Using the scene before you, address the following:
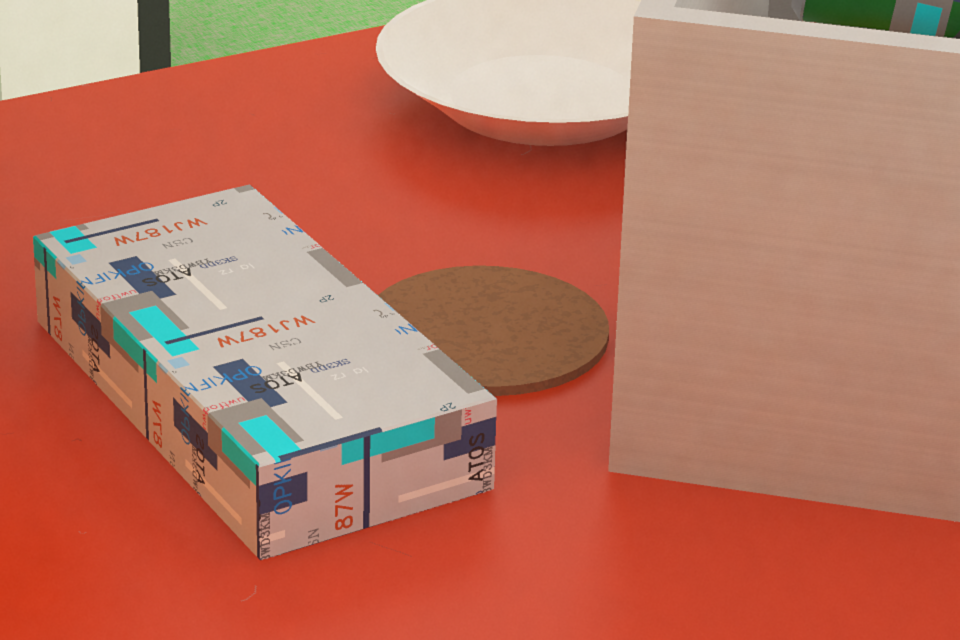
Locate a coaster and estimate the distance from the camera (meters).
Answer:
[505, 324], 1.072 meters

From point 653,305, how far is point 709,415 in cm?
4.5

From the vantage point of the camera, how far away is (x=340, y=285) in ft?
3.37

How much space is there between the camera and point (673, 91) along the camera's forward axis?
91.8 centimetres

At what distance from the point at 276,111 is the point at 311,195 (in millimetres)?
81

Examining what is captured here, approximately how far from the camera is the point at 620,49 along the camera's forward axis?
4.205 feet

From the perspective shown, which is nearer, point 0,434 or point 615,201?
point 0,434

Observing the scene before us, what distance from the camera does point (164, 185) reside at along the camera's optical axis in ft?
3.85

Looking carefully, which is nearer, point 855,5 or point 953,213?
point 953,213

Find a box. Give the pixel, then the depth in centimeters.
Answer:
[264,369], 97.3 centimeters

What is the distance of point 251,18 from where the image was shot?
3.41 m

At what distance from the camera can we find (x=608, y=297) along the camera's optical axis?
3.612 feet

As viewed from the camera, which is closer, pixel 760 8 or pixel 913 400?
pixel 913 400

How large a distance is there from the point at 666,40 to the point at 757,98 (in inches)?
1.35

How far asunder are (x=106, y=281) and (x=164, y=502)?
0.10m

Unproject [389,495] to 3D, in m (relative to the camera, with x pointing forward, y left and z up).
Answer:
(0.955, 0.030, -0.058)

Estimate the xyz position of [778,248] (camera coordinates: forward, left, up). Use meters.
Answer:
(0.937, -0.097, 0.023)

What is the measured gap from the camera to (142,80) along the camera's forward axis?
126.3cm

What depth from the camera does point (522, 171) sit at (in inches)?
47.00
